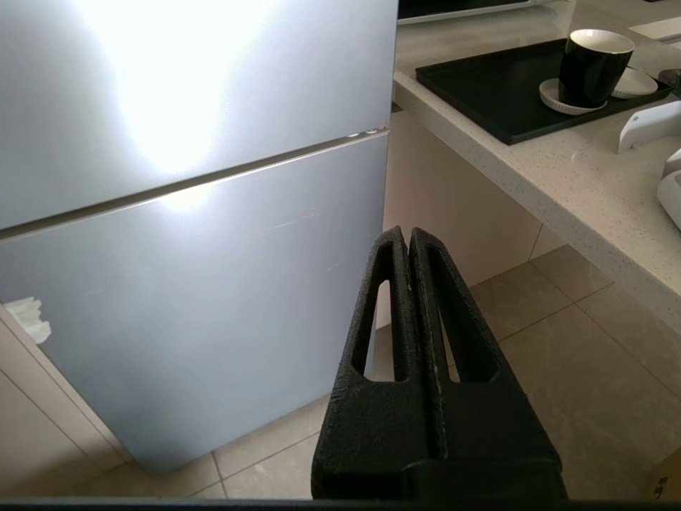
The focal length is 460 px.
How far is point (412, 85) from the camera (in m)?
0.744
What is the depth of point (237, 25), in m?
0.539
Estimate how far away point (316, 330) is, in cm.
101.6
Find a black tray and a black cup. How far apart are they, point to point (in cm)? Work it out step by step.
Black tray: at (488, 84), depth ≈ 75.4 cm
Black cup: at (598, 48), depth ≈ 66.4 cm
Gap in the image plane ≈ 13.9 cm
Depth gap = 75.4 - 66.4 = 9.0 cm
Total distance = √(gap in the image plane² + depth gap²) = √(13.9² + 9.0²) = 16.6 cm
